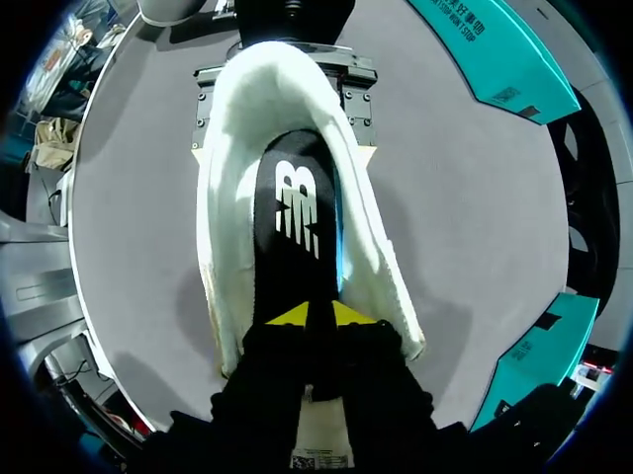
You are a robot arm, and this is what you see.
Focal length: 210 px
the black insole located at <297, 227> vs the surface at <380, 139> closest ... black insole located at <297, 227>
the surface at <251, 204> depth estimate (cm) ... 12.7
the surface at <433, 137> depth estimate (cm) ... 18.5
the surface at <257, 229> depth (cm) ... 12.8
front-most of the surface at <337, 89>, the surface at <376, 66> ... surface at <337, 89>
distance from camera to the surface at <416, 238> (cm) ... 18.0
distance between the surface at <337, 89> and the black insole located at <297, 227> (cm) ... 10.7
